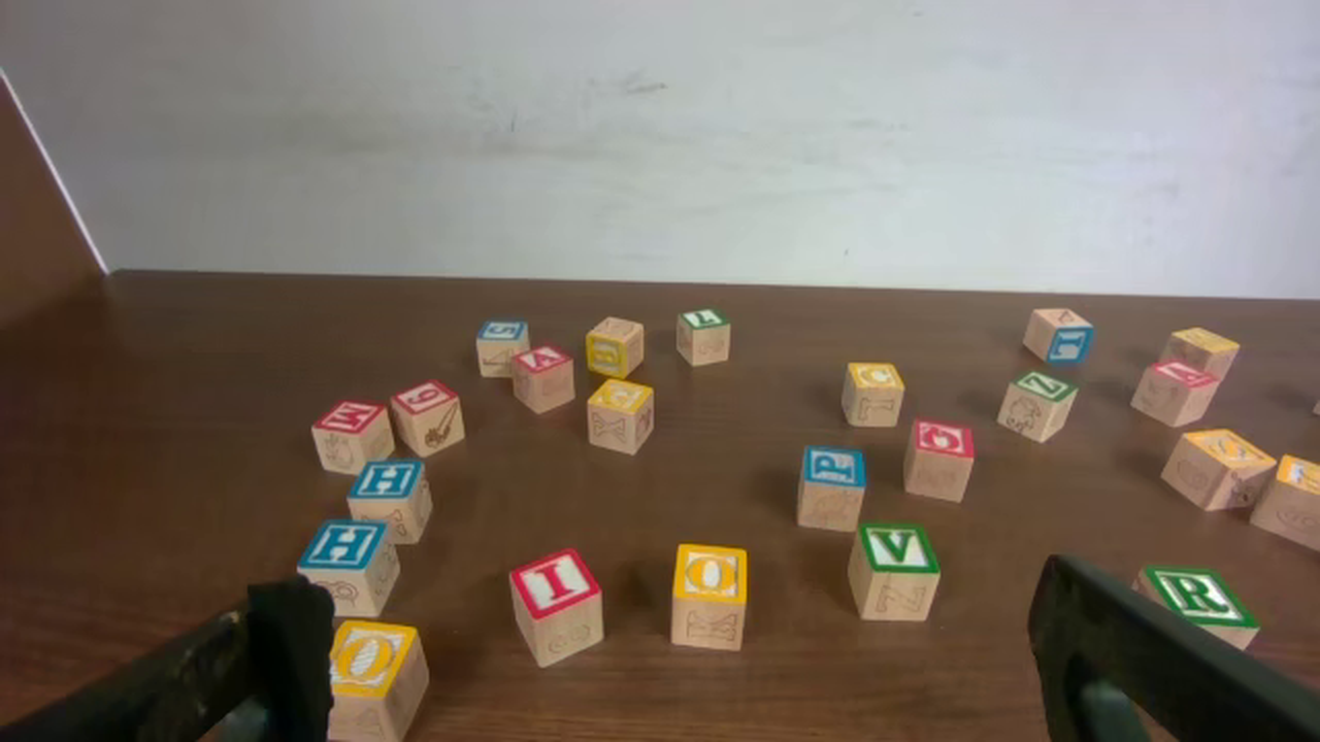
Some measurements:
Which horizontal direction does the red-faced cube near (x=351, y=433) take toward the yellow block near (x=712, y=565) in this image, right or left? right
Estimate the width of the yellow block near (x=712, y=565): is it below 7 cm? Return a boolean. true
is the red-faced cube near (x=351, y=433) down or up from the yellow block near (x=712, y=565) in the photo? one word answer up
